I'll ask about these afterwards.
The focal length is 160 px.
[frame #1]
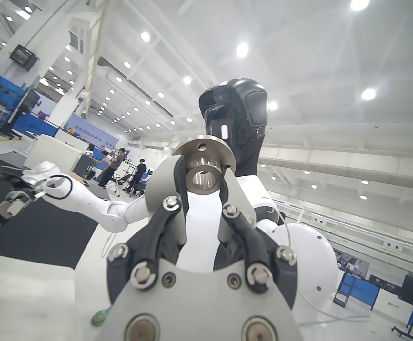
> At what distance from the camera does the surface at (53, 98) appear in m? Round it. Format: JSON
{"estimate_m": 5.6}
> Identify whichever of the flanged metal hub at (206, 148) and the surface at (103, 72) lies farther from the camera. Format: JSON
{"estimate": "surface at (103, 72)"}
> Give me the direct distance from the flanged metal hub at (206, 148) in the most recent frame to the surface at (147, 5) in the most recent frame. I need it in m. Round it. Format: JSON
{"estimate_m": 6.1}
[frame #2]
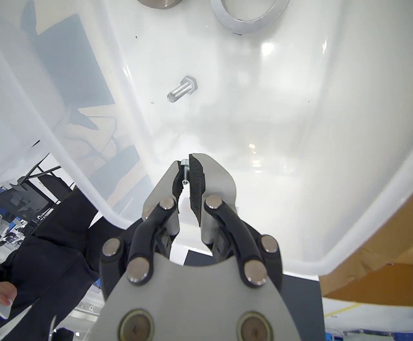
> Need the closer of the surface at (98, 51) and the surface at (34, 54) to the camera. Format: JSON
{"estimate": "surface at (34, 54)"}
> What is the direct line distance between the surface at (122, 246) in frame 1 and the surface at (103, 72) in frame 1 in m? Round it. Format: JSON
{"estimate_m": 9.0}
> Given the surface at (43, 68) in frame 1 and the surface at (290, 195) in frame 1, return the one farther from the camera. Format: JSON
{"estimate": "surface at (290, 195) in frame 1"}
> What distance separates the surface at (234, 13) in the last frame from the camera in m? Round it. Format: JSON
{"estimate_m": 0.1}
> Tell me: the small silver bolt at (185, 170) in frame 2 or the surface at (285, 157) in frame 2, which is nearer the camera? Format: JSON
{"estimate": "small silver bolt at (185, 170) in frame 2"}
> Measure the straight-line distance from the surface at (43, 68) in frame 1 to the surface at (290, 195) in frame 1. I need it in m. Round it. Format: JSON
{"estimate_m": 10.4}
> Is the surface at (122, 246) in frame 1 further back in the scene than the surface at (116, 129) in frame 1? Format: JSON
{"estimate": false}
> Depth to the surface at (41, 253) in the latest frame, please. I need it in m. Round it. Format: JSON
{"estimate_m": 0.5}
